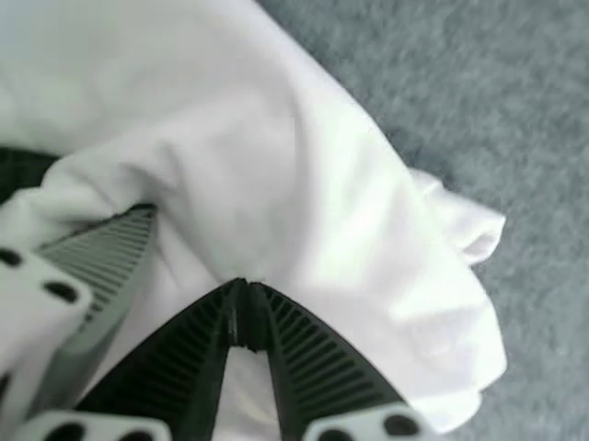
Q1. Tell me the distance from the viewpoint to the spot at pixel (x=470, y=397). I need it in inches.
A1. 5.9

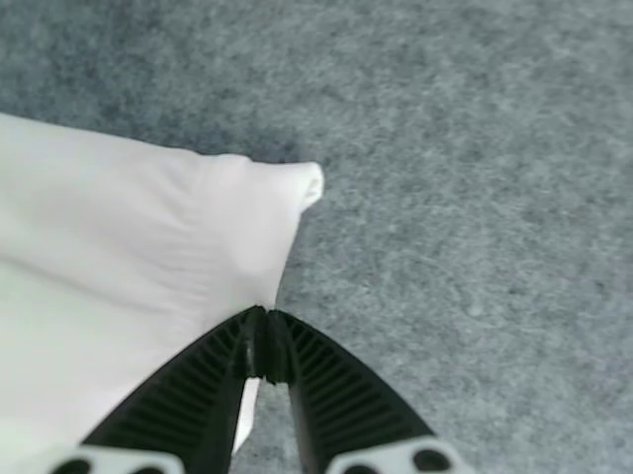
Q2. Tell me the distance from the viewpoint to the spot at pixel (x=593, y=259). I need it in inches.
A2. 5.4

